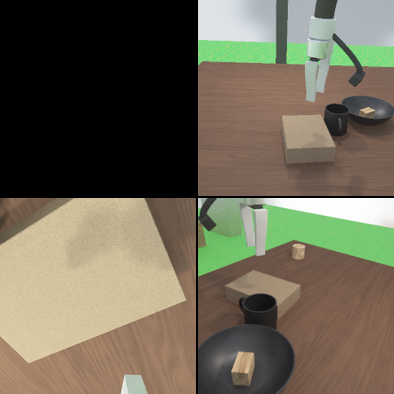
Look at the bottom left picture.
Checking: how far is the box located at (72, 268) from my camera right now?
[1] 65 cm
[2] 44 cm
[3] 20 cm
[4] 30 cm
3
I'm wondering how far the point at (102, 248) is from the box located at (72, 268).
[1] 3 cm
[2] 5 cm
1
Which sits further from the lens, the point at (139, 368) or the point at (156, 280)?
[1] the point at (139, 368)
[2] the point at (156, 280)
1
